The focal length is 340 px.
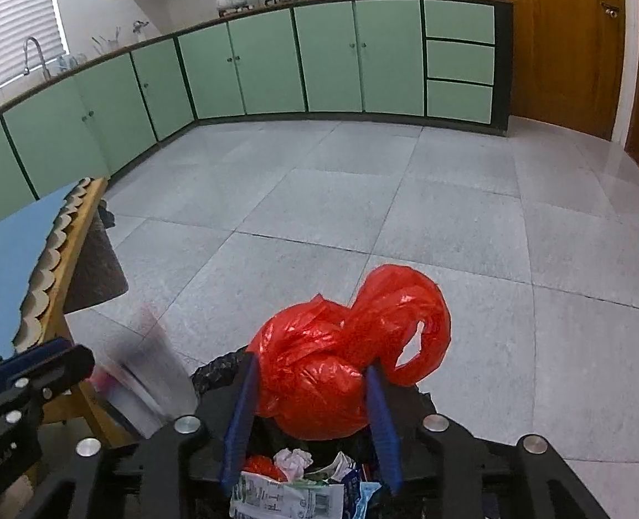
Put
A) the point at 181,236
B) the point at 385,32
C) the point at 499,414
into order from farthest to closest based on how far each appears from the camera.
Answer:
the point at 385,32, the point at 181,236, the point at 499,414

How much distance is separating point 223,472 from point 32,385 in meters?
0.112

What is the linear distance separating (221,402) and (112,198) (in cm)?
198.2

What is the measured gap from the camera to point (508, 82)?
142.3 centimetres

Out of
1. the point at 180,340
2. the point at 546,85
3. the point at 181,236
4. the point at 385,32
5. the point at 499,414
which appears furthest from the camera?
the point at 546,85

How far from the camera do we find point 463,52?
1.421 m

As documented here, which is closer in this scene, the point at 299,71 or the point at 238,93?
the point at 299,71

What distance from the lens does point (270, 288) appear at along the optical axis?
3.122 feet

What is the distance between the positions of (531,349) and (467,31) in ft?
5.090

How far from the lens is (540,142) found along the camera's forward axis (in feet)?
5.224

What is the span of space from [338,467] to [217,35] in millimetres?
2373

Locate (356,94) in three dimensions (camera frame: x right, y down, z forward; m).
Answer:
(0.219, -0.966, 1.827)

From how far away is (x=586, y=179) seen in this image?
1259mm

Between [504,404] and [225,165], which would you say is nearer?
[504,404]

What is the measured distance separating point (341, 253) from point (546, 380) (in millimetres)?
678

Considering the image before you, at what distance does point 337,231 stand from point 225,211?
48.5 centimetres

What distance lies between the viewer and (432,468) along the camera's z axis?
0.215 feet

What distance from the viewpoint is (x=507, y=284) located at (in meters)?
0.853

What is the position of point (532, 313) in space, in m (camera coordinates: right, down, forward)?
(0.564, 0.136, 0.765)

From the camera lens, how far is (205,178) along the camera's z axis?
1.599m

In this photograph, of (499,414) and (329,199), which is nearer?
(499,414)

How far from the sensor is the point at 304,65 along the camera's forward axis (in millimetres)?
1806

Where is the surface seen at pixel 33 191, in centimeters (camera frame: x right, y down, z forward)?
(-148.8, -37.3, 128.5)
